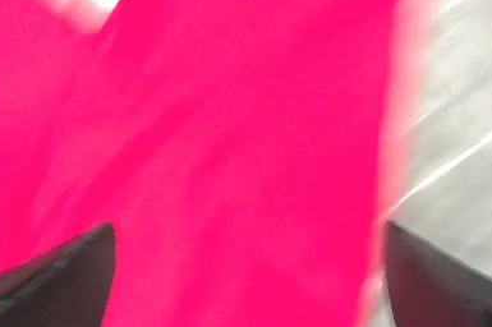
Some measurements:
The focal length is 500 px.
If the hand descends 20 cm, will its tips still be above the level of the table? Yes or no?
no

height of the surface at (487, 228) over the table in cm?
0.0 cm

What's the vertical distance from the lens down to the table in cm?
29.9 cm

